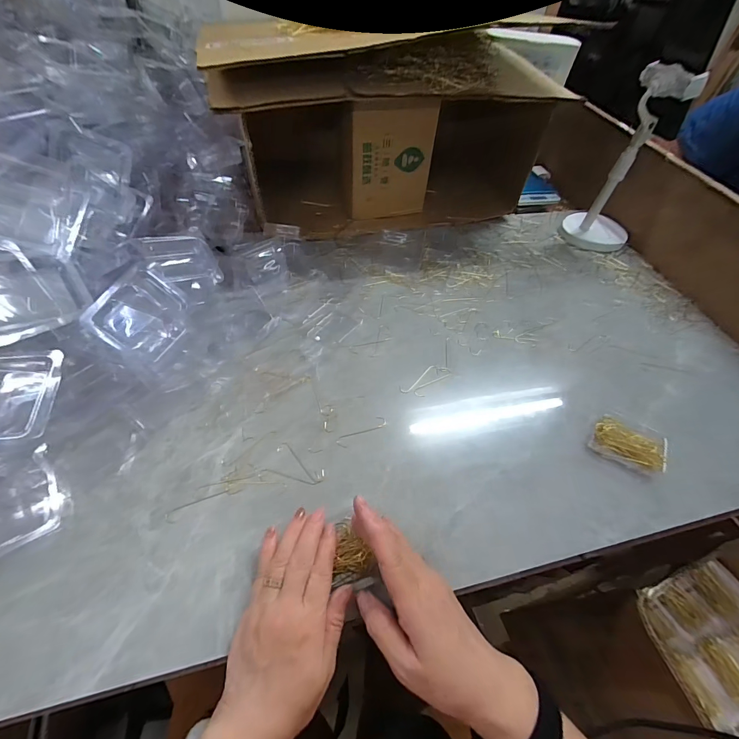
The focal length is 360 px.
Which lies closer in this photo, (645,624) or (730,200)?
(645,624)

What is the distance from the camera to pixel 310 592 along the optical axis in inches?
11.18

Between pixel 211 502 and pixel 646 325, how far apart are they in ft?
2.240

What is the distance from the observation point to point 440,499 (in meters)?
0.379

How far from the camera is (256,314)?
1.654 ft

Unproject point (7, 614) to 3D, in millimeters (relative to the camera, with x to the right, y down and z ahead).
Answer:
(-307, 208, 303)

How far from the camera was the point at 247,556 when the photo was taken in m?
0.331

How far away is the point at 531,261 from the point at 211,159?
1.860ft

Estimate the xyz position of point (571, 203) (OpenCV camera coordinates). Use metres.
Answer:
(0.500, -0.410, 0.884)

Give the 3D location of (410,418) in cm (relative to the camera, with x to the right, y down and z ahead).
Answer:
(5.0, 5.9, 43.2)

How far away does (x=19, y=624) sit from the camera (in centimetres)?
30.0

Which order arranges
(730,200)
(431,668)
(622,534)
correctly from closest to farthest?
(431,668) → (622,534) → (730,200)

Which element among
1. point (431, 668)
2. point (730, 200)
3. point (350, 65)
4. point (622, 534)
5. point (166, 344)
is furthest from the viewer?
point (730, 200)

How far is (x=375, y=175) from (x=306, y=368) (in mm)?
402

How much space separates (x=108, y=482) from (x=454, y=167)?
0.882 metres

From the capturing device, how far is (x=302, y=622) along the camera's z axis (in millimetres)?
271

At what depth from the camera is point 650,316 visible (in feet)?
1.956

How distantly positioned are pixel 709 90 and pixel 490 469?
1.731 meters

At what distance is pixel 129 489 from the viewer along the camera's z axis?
1.193ft

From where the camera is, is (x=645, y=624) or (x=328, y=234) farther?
(x=328, y=234)

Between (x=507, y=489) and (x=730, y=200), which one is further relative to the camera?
(x=730, y=200)

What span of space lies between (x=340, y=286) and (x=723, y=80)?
1618 mm

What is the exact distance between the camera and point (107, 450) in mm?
383
